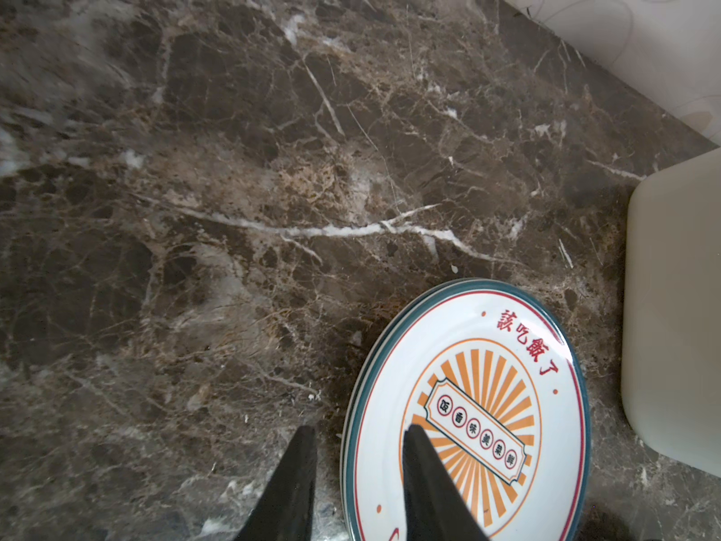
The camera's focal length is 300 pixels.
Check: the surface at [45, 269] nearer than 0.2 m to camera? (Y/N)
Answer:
Y.
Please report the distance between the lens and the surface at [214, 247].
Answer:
The range from the camera to the surface at [214, 247] is 0.151 m.
